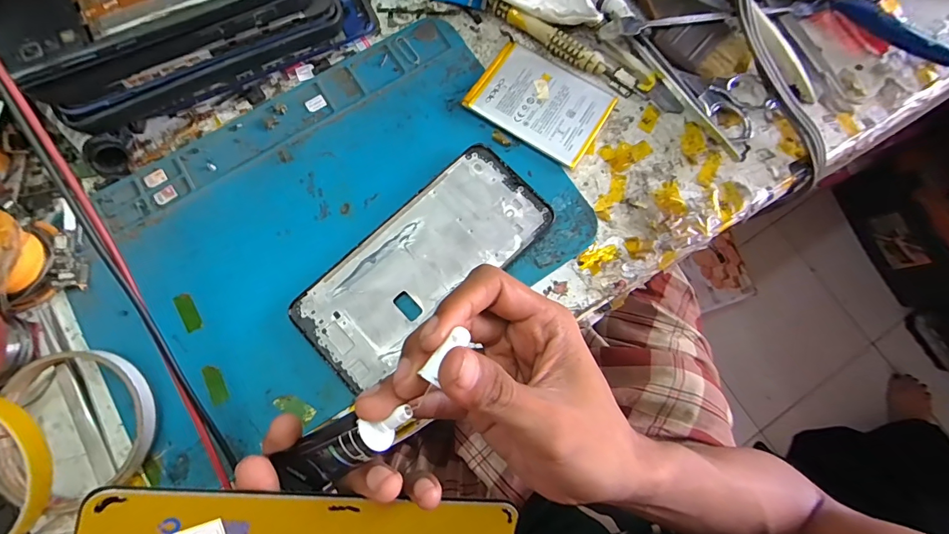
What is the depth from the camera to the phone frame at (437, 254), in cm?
25.7
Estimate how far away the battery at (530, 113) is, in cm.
28.2
